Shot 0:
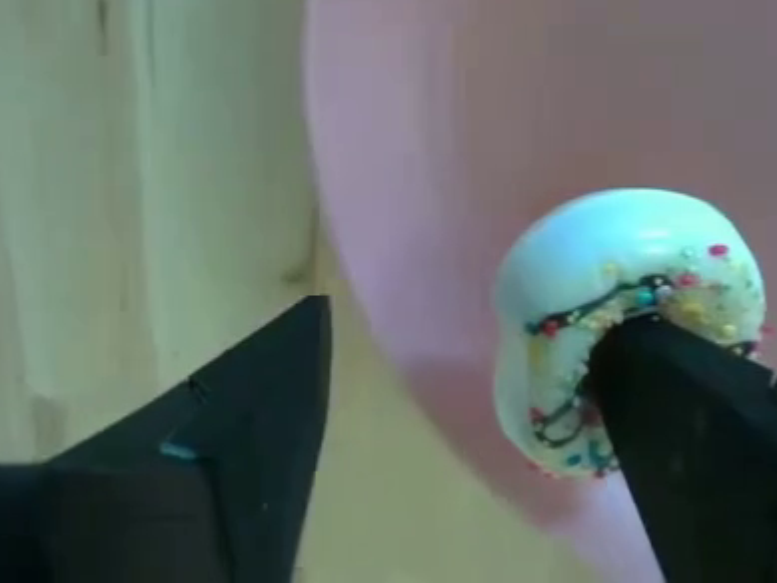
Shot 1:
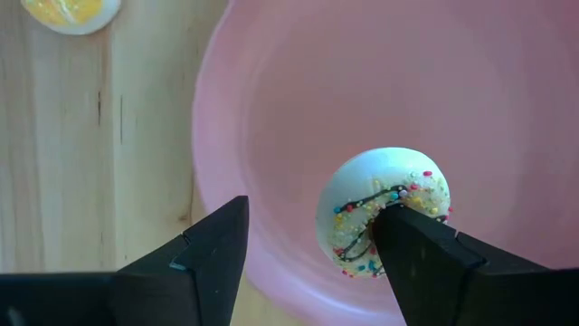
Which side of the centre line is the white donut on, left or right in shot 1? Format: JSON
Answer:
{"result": "right"}
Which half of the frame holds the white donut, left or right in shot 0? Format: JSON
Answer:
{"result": "right"}
